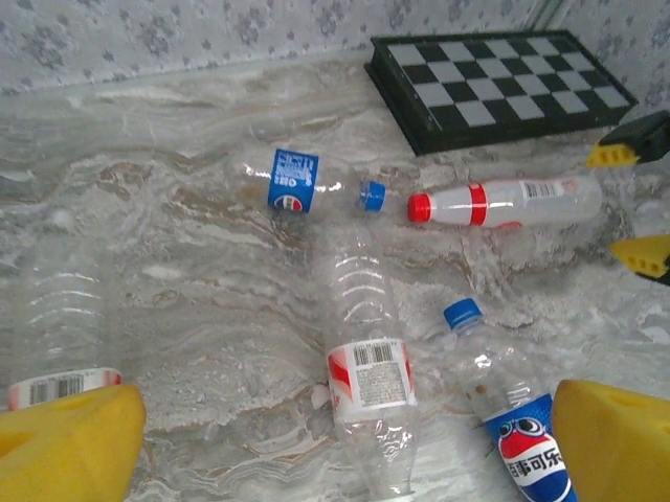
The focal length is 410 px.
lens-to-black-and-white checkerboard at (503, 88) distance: 54.2 centimeters.
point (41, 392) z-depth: 24.9 centimeters.
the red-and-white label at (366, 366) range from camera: 29.3 centimeters.
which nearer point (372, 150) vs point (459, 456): Point (459, 456).
